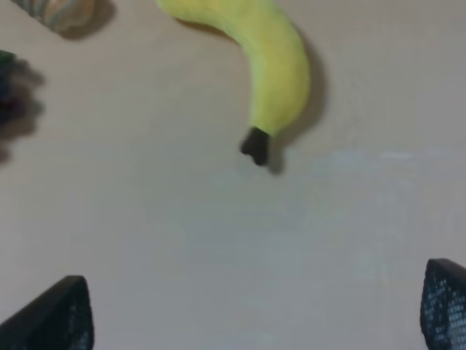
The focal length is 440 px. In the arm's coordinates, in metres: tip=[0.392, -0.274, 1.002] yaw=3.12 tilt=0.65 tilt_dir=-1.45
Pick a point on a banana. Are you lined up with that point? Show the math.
Banana: at (272, 44)
Spot straight below the gripper: (260, 285)
Error right in the picture ≈ 0.015 m
Error up in the picture ≈ 0.189 m
Picture right, in the arm's axes = (cos(yaw), sin(yaw)) = (cos(3.12), sin(3.12)) = (-1.000, 0.022)
Picture up, in the arm's axes = (-sin(yaw), cos(yaw)) = (-0.022, -1.000)
Move = error right × picture right + error up × picture up = 0.015 × (-1.000, 0.022) + 0.189 × (-0.022, -1.000) = (-0.019, -0.189) m
New position = tip + move = (0.392, -0.274) + (-0.019, -0.189) = (0.373, -0.463) m
Distance to move = √((-0.019)² + (-0.189)²) = 0.190 m
Lined up (within 0.02 m)? 0.190 ≥ 0.02, so no
